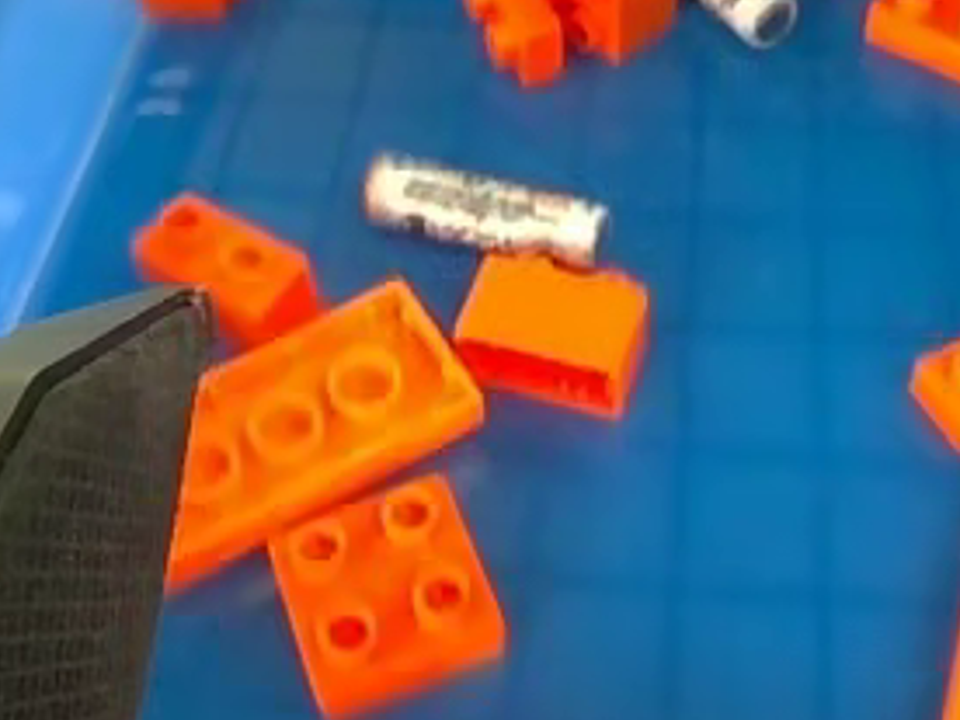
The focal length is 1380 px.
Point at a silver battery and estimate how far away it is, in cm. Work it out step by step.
Pixel: (478, 210)
Edges: (368, 186), (601, 241)
Apparent span = sqrt((601 - 368)^2 + (241 - 186)^2) = 239 px
Real span ≈ 4.7 cm
Depth = focal length * real span / apparent span = 1380 * 4.7 / 239 = 27.1 cm
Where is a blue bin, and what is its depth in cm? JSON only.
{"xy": [728, 565], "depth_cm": 22.2}
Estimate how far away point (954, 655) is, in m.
0.210
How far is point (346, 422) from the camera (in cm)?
23.0
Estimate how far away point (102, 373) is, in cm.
8.0
